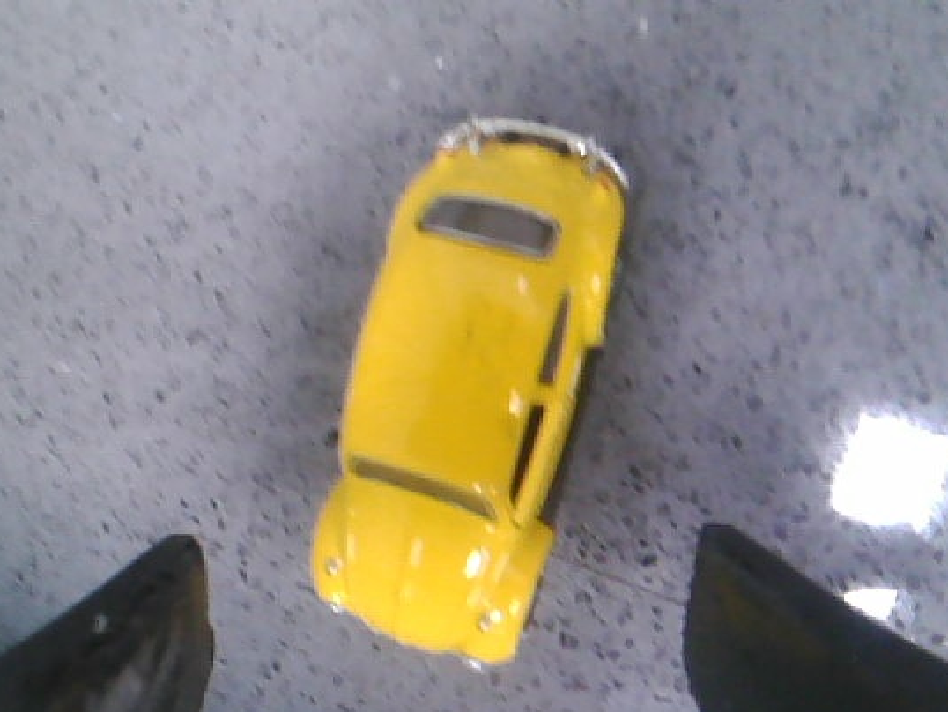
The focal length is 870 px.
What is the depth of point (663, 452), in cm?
18.1
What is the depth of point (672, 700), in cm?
18.2
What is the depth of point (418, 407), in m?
0.155
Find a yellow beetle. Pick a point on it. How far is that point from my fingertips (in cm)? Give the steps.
Where the fingertips would meet: at (437, 634), depth: about 11.6 cm
Yellow beetle: at (487, 307), depth: about 15.3 cm
Forward = object depth - fingertip depth = 15.3 - 11.6 = 3.7 cm
Right of the fingertips: about 0.9 cm
Down from the fingertips: about -4.7 cm
Straight-line distance = sqrt(forward^2 + right^2 + down^2) = sqrt(3.7^2 + 0.9^2 + (-4.7)^2) = 6.0 cm
